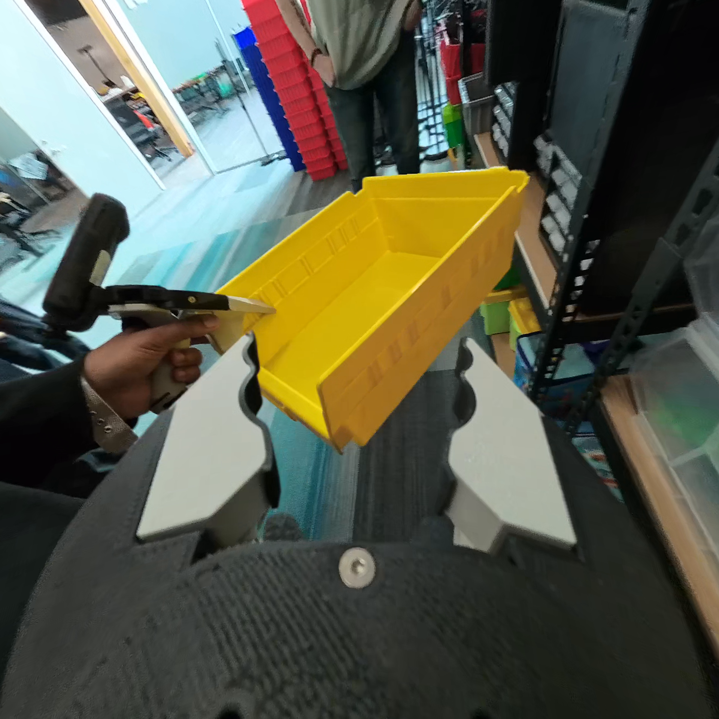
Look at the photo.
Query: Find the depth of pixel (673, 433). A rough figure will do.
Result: 36 centimetres
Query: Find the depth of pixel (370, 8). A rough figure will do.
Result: 124 centimetres
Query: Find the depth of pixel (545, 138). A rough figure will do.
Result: 72 centimetres
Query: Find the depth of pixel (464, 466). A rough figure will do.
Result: 7 centimetres
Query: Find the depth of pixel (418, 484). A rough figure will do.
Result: 111 centimetres
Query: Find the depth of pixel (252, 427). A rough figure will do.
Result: 8 centimetres
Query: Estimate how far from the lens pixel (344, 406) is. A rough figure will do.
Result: 21 centimetres
